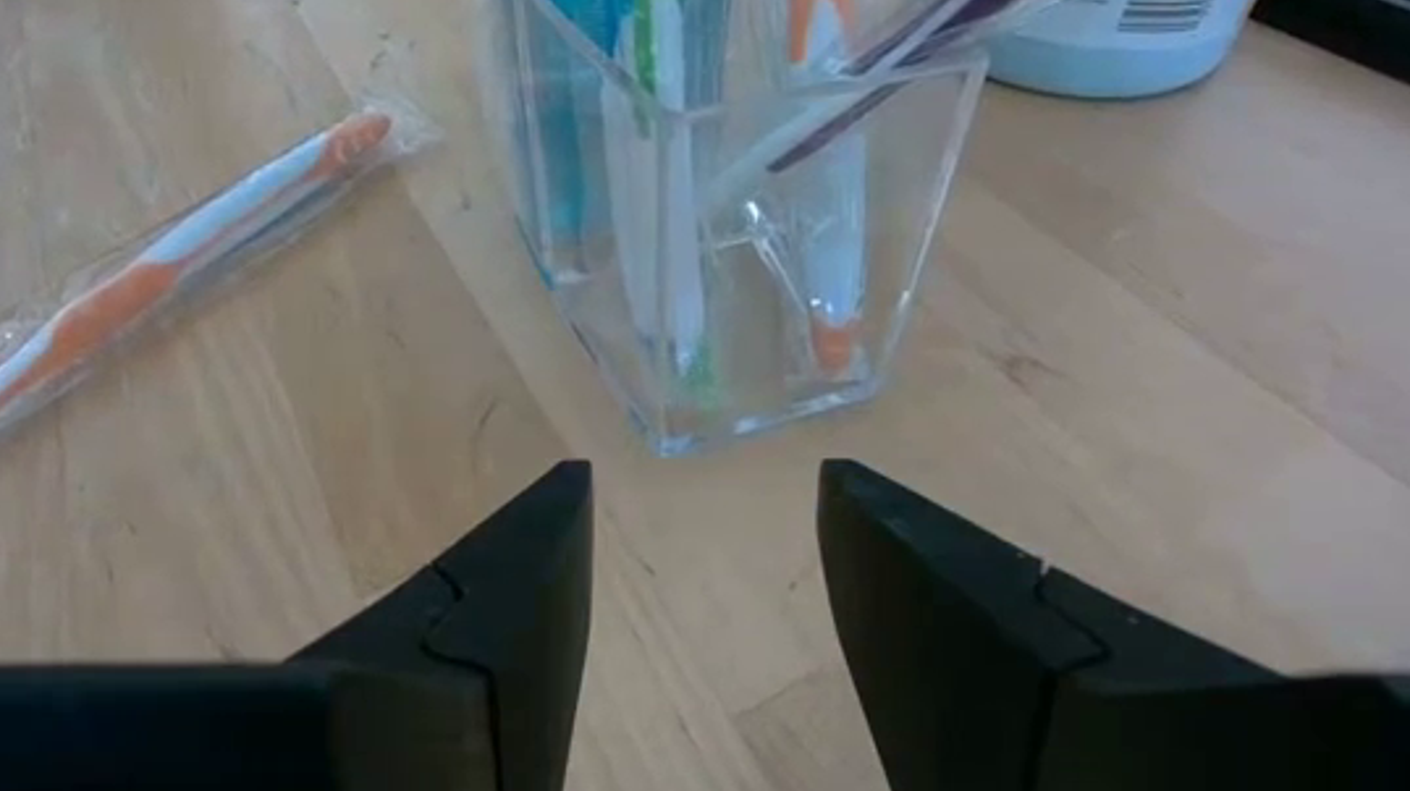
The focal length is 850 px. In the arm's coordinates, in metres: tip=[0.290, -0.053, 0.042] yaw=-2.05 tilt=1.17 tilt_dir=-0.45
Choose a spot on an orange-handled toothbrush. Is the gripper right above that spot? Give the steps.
Orange-handled toothbrush: pixel (111, 318)
Where the gripper would land: (701, 669)
Offset right in the picture: about -0.130 m
Offset up in the picture: about 0.078 m
Picture right, in the arm's axes = (cos(yaw), sin(yaw)) = (cos(-2.05), sin(-2.05)) = (-0.461, -0.887)
Picture up, in the arm's axes = (-sin(yaw), cos(yaw)) = (0.887, -0.461)
Move = offset right * picture right + offset up * picture up = -0.130 * (-0.461, -0.887) + 0.078 * (0.887, -0.461) = (0.129, 0.079) m
New position = tip + move = (0.290, -0.053) + (0.129, 0.079) = (0.419, 0.026) m
Length of the move = sqrt(0.129^2 + 0.079^2) = 0.151 m
Lined up (within 0.02 m)? 0.151 >= 0.02, so no
